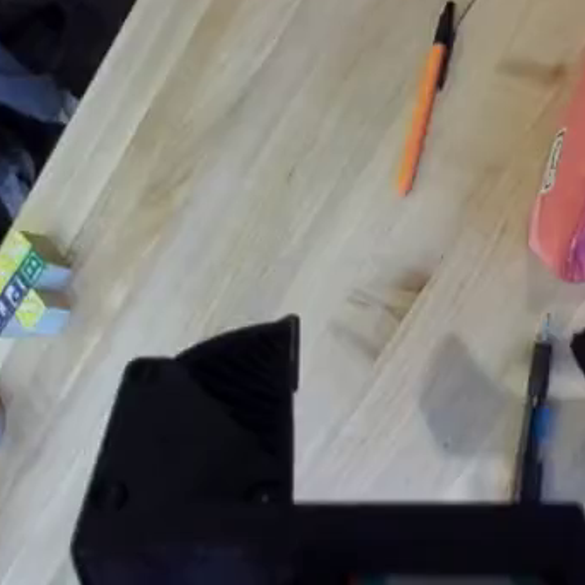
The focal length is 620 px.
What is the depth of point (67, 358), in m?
0.591
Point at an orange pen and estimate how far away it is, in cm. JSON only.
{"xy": [433, 79], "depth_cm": 44.6}
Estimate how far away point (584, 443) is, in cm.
38.2
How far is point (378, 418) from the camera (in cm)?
44.3
